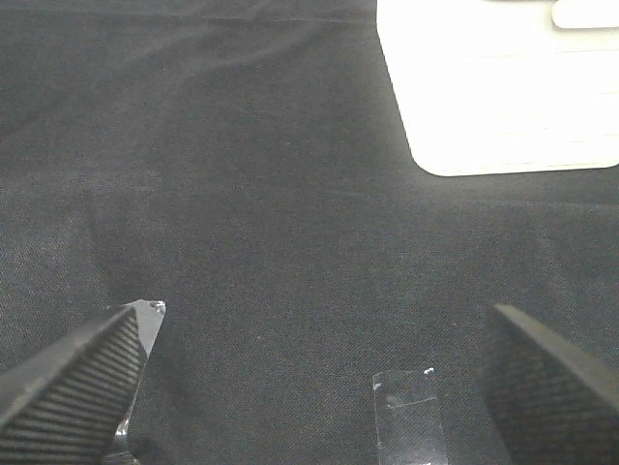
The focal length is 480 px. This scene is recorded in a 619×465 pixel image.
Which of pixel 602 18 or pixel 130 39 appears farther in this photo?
pixel 130 39

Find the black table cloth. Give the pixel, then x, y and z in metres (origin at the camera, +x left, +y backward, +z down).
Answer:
(242, 193), at (0.066, -0.472, -0.022)

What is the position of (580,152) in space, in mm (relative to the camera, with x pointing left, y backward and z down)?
(-259, -468, -60)

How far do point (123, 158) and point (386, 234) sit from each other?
0.28 metres

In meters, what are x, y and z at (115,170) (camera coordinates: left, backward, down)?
(0.195, -0.490, -0.046)

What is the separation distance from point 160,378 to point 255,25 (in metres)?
0.48

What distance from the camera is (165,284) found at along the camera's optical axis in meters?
0.41

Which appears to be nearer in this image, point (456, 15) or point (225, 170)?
point (456, 15)

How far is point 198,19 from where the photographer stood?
0.67 metres

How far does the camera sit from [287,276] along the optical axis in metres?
0.41

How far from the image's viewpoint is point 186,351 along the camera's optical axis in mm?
372

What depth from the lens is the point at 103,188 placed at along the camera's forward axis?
47.4cm

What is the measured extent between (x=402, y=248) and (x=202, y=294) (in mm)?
178

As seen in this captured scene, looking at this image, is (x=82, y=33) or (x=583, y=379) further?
(x=82, y=33)

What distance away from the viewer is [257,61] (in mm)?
606

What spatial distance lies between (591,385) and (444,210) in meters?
0.39

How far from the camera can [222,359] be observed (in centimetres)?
36.8

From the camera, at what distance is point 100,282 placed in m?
0.41
